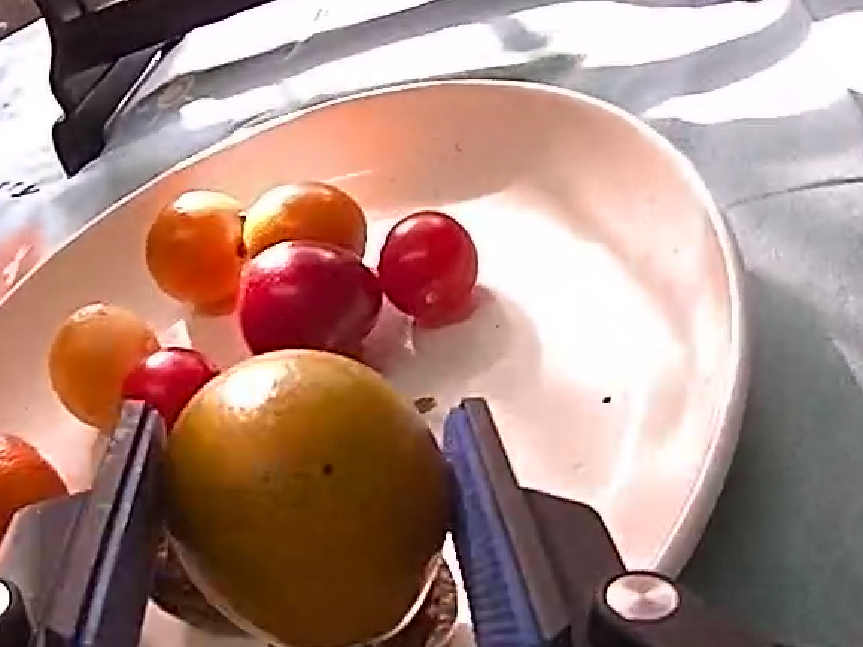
breadth of the larger yellow-brown fruit at pixel [303, 470]	38 millimeters
object width the red tomato at pixel [427, 254]	27 millimeters
range to the white plate at pixel [601, 342]	221 millimeters
